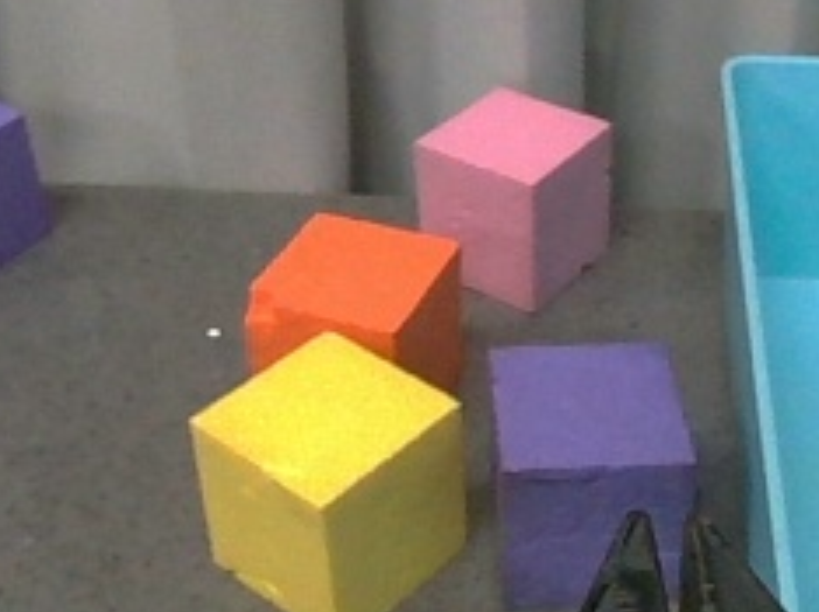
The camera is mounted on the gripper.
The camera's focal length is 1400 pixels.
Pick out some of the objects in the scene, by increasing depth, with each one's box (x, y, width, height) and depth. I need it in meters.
1. purple cube: [490, 343, 206, 266], 0.418 m
2. orange cube: [245, 213, 217, 182], 0.479 m
3. pink cube: [413, 87, 199, 224], 0.555 m

